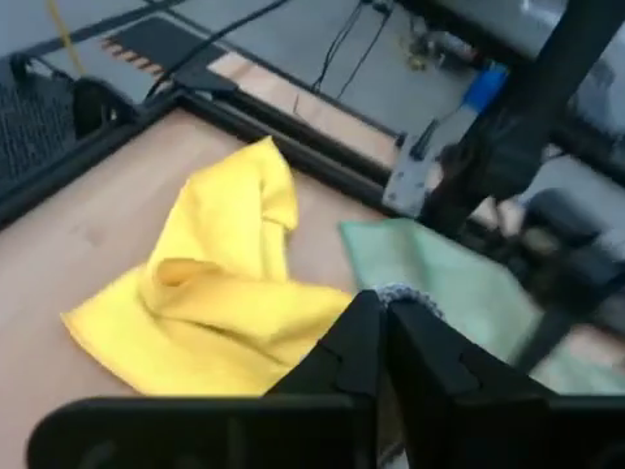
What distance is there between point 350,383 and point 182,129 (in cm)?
50.2

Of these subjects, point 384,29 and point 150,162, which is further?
point 384,29

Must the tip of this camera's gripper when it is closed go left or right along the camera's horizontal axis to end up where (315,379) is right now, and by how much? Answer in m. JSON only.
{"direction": "left", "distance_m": 0.018}

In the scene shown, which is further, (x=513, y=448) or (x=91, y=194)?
(x=91, y=194)

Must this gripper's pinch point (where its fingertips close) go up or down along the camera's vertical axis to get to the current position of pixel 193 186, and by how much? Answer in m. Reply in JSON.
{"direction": "up", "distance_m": 0.067}

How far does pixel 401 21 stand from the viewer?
11.277 ft

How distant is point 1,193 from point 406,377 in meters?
0.398

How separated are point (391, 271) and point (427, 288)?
1.81 inches

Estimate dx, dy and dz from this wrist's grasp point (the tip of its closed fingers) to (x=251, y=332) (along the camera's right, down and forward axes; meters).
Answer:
(-0.065, 0.057, 0.227)

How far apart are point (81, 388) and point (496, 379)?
321 mm

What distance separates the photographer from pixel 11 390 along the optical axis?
292 mm

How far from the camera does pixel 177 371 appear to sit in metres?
0.325

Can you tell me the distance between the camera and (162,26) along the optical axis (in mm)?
2216

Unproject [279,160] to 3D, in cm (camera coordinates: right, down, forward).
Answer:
(-3.7, -8.5, 49.4)

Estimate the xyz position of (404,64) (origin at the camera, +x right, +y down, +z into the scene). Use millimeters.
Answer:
(656, -1208, 2957)

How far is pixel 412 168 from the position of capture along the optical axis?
57.7 centimetres

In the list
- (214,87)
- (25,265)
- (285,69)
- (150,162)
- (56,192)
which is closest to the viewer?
(25,265)

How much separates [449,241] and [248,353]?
256 millimetres

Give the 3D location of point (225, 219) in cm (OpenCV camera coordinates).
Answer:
(-8.3, -1.5, 41.9)

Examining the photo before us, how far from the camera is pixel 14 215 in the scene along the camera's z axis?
370mm

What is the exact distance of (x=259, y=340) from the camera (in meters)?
0.334

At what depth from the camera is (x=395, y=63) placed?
292.4cm

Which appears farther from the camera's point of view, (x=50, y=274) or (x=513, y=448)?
(x=50, y=274)

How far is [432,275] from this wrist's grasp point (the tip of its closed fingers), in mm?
343

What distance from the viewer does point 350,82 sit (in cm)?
253.1

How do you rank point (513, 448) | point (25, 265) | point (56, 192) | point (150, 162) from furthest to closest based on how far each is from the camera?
point (150, 162), point (56, 192), point (25, 265), point (513, 448)

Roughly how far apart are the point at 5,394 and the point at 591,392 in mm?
494
